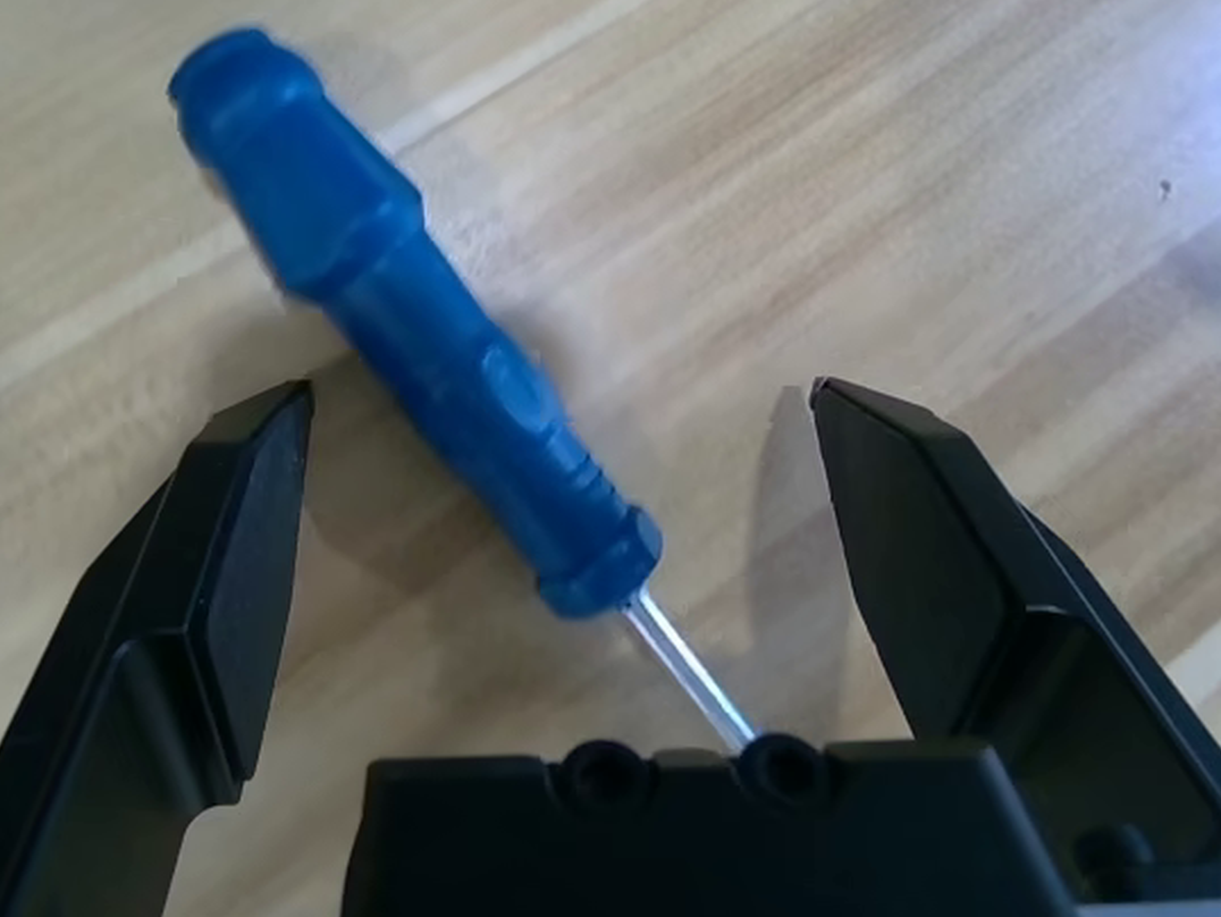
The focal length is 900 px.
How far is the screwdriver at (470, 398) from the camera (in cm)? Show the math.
Actual size ≈ 1.8 cm
Edges: (421, 434), (530, 356)
Size in the image = sqrt((530 - 421)^2 + (434 - 356)^2) = 134 px
Distance from the camera = focal length * actual size / size in the image = 900 * 1.8 / 134 = 12.1 cm
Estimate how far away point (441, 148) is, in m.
0.136
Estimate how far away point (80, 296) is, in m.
0.130
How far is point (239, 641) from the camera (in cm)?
9.1
